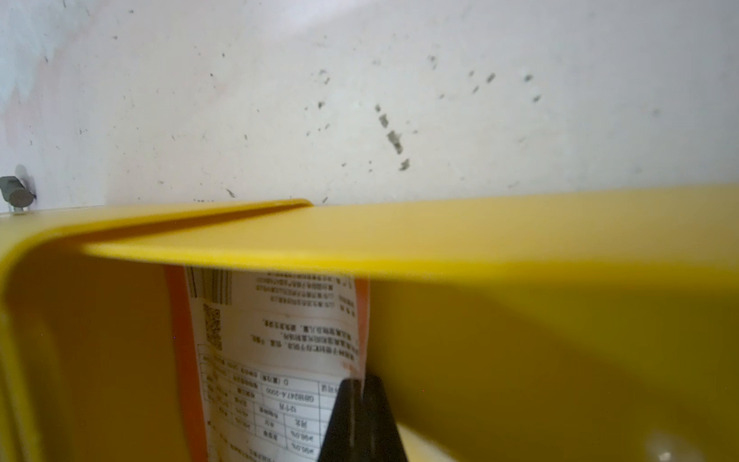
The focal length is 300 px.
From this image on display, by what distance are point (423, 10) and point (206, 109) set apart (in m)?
0.10

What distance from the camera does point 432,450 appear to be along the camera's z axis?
0.10 m

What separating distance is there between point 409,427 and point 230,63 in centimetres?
13.9

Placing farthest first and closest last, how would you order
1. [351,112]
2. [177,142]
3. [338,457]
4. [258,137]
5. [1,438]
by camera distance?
[177,142] > [258,137] > [351,112] > [338,457] > [1,438]

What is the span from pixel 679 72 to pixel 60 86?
1.078 feet

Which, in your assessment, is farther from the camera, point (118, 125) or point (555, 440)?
point (118, 125)

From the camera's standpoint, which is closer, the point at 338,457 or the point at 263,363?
the point at 338,457

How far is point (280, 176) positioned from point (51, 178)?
275 mm

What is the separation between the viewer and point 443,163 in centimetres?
8.2

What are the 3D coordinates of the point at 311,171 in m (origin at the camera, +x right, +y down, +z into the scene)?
(-0.020, -0.019, 0.104)

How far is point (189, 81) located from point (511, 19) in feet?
0.42

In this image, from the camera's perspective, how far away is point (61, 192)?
0.24m

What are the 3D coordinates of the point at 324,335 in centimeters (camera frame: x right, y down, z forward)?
(-1.4, 3.1, 9.6)

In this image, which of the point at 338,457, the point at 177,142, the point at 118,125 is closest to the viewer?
the point at 338,457

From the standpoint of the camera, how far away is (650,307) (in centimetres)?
6.6

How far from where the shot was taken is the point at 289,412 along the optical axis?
105mm

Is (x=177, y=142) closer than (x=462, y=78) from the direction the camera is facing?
No

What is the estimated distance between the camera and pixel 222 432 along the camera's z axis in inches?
4.78

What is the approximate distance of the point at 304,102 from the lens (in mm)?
101

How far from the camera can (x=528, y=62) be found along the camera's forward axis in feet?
0.23

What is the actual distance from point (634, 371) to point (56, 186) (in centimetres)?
37.2

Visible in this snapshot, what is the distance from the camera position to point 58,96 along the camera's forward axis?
0.697ft

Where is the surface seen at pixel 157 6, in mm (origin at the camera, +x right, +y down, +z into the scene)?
(-99, -98, 134)
